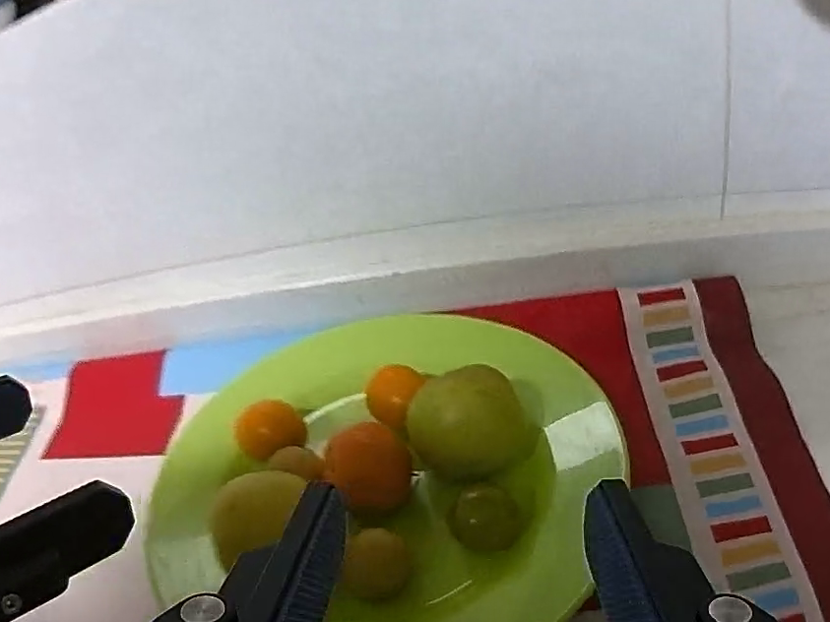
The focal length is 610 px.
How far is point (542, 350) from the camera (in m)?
0.31
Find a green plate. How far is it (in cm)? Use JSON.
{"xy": [534, 599], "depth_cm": 20.4}
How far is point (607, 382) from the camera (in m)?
0.31
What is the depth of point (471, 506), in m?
0.23
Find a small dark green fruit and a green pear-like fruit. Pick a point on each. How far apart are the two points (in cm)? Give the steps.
Small dark green fruit: pixel (484, 518), depth: about 22.7 cm
Green pear-like fruit: pixel (468, 422), depth: about 24.6 cm
Offset across the image: about 3.6 cm
Depth offset = 24.6 - 22.7 = 1.9 cm
Total distance = sqrt(offset across the image^2 + depth offset^2) = sqrt(3.6^2 + 1.9^2) = 4.1 cm
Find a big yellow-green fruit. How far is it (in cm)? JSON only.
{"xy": [256, 508], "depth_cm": 21.1}
